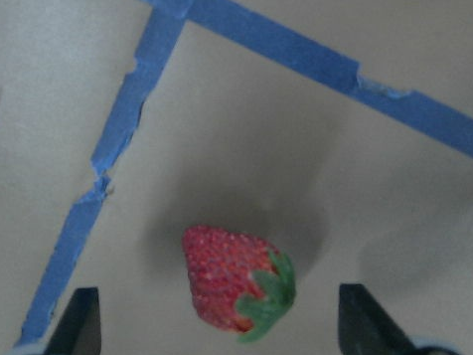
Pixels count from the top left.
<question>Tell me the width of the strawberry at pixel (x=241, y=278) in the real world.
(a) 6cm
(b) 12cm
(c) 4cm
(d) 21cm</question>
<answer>c</answer>
